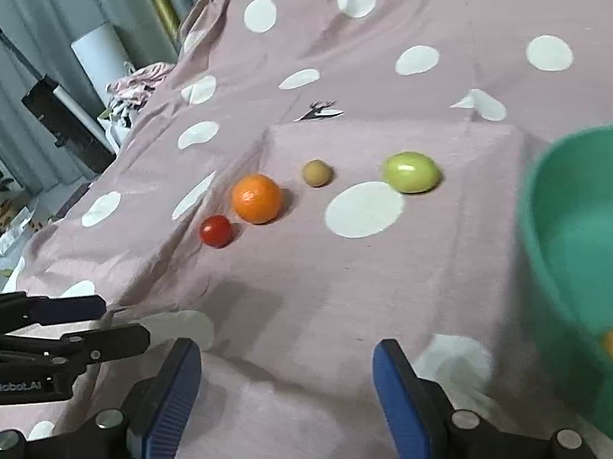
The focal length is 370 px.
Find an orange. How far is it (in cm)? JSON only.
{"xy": [256, 197], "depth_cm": 32.8}
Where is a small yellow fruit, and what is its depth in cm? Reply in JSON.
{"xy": [316, 172], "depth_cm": 35.0}
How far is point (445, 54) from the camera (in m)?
0.447
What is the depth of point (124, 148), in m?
0.661
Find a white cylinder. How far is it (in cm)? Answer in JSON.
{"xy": [100, 52], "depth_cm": 100.0}
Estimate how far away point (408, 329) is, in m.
0.219
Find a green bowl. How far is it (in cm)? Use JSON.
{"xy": [582, 194], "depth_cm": 19.6}
